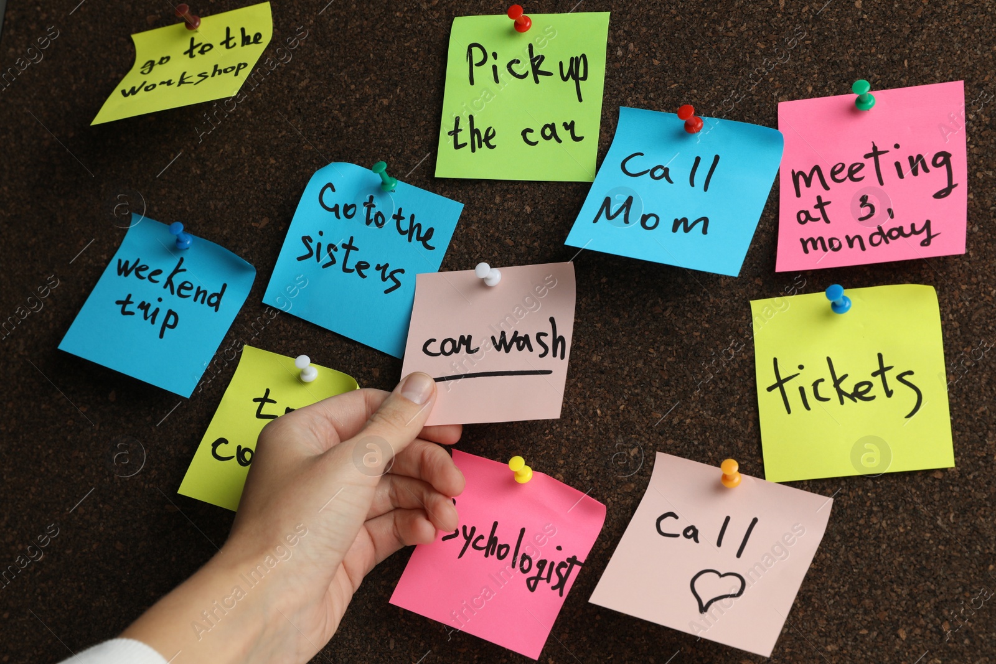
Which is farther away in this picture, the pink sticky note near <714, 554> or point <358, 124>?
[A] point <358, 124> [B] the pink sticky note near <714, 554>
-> [A] point <358, 124>
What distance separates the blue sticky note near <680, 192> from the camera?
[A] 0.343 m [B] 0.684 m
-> [A] 0.343 m
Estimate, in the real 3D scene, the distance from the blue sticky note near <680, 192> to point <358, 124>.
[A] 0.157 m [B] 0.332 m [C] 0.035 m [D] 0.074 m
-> [A] 0.157 m
